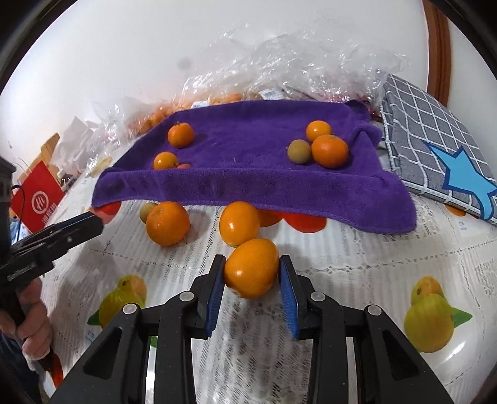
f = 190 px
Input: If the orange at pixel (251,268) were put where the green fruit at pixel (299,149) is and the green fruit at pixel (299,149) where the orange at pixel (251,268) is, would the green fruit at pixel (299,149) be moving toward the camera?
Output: yes
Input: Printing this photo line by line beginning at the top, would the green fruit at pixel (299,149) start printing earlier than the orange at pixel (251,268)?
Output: yes
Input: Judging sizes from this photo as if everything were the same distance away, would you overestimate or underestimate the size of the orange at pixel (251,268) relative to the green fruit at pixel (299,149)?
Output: overestimate
